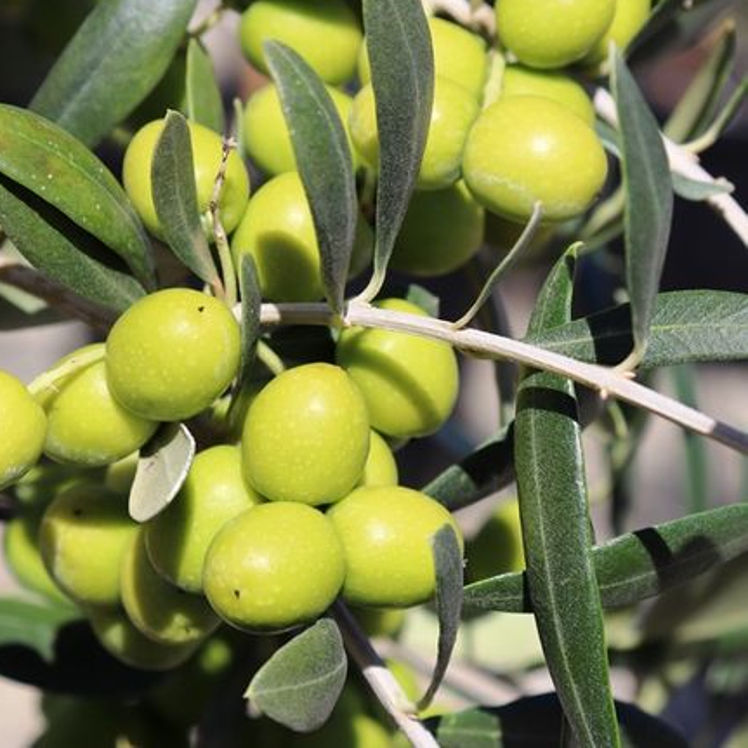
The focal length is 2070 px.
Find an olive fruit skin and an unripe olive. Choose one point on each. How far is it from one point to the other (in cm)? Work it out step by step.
Olive fruit skin: pixel (533, 160), depth: about 31.5 cm
Unripe olive: pixel (198, 516), depth: about 31.7 cm
Gap in the image plane: about 7.5 cm
Depth gap = 31.7 - 31.5 = 0.2 cm
Straight-line distance = sqrt(gap in the image plane^2 + depth gap^2) = sqrt(7.5^2 + 0.2^2) = 7.5 cm
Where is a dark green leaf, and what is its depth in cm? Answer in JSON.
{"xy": [394, 94], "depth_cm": 30.5}
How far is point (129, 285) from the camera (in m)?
0.331
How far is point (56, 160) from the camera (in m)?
0.319
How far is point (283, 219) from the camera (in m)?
0.326
